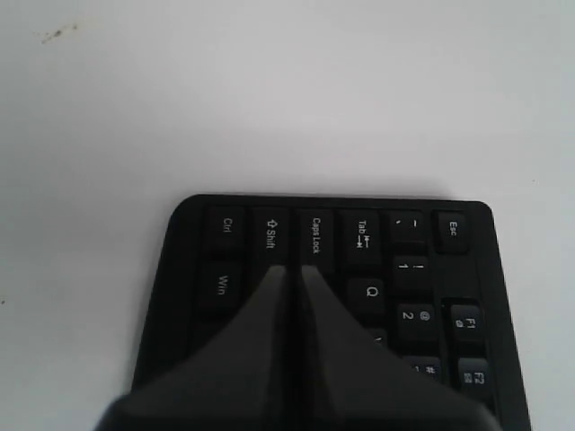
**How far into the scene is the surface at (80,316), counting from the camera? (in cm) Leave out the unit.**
18.4

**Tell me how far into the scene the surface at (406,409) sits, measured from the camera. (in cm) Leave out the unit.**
5.3

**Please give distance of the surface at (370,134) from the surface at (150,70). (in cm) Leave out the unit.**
12.0

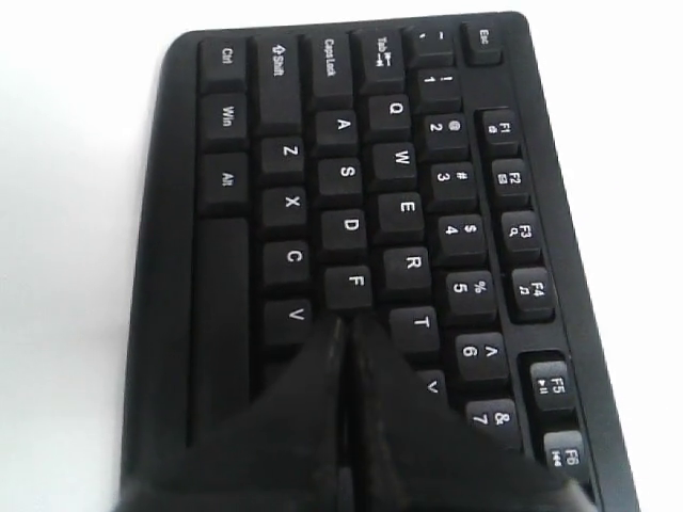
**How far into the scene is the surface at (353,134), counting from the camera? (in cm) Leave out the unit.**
18.0

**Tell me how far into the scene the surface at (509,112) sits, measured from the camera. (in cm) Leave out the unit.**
18.4

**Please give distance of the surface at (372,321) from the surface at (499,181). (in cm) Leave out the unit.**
8.6

